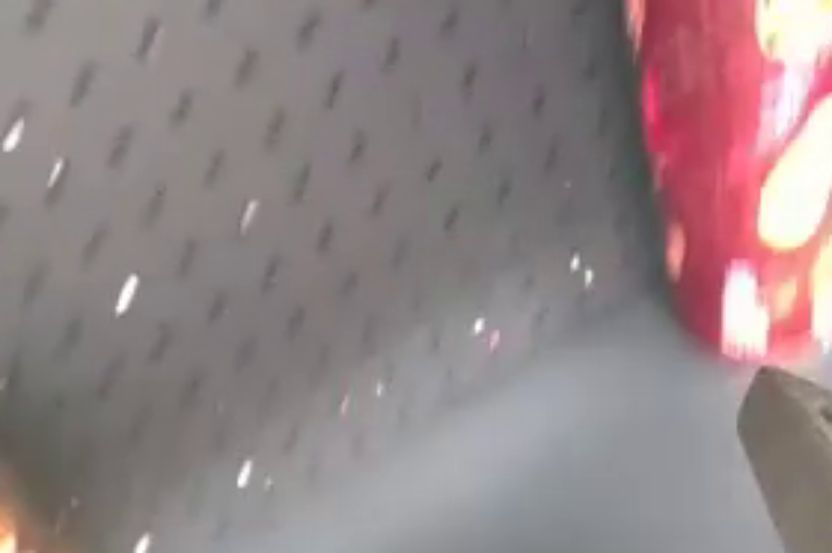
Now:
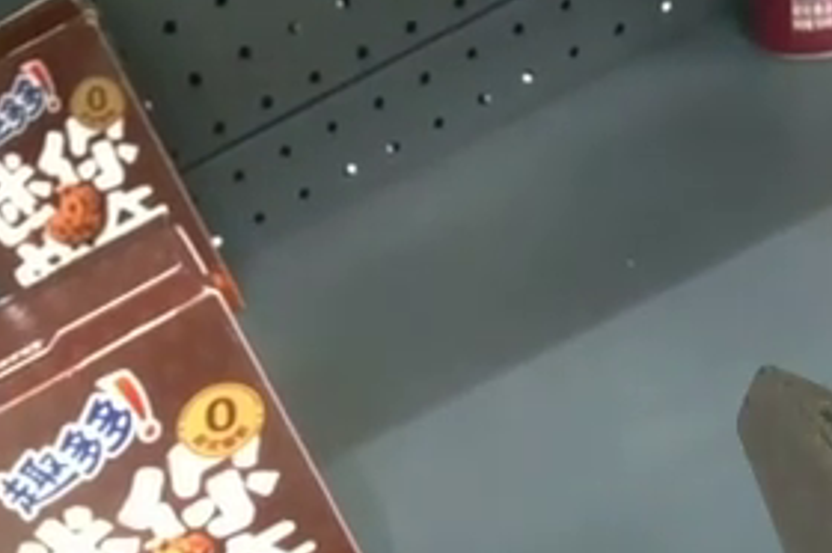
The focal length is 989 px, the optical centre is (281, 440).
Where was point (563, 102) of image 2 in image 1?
[484, 405]
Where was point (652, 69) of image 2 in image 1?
[579, 368]
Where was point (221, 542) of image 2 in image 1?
out of view
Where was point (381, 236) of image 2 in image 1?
out of view
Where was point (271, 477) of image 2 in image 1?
out of view
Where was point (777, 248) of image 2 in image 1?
out of view
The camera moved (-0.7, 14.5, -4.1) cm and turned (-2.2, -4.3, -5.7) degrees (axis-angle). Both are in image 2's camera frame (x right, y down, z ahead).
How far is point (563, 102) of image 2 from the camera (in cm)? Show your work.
Same point in image 1: (484, 405)
Lens distortion: small
With the camera's turn undone = (484, 405) rotated by (2.2, 4.3, 5.7) degrees = (567, 390)
Disparity in y = 390 - 102 = 288 px
Pixels from centre = 390 - 440 = -50 px
Depth = (focal length × move down - pixels from centre × move ahead) / disparity = (989 × 14.5 - (-50) × (-4.1)) / 288 = (14340.5 - 205) / 288 = 14135.5 / 288 = 49.1 cm
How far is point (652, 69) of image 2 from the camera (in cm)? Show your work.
Same point in image 1: (579, 368)
Lens distortion: small
With the camera's turn undone = (579, 368) rotated by (2.2, 4.3, 5.7) degrees = (671, 362)
Disparity in y = 362 - 69 = 293 px
Pixels from centre = 362 - 440 = -78 px
Depth = (focal length × move down - pixels from centre × move ahead) / disparity = (989 × 14.5 - (-78) × (-4.1)) / 293 = (14340.5 - 319.8) / 293 = 14020.7 / 293 = 47.9 cm
